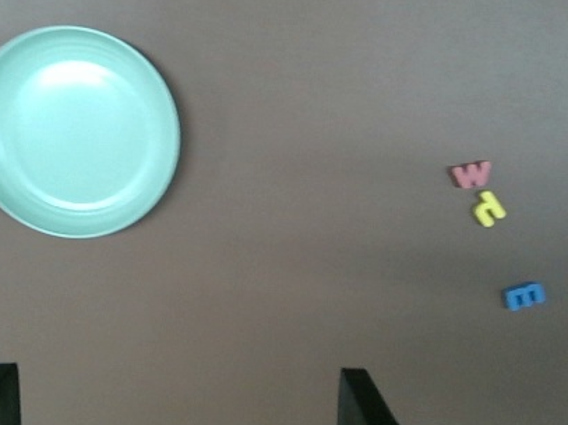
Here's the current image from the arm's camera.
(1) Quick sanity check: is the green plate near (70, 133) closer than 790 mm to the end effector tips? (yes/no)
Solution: yes
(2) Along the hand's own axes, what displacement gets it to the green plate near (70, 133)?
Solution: left by 131 mm, then up by 85 mm, then forward by 372 mm
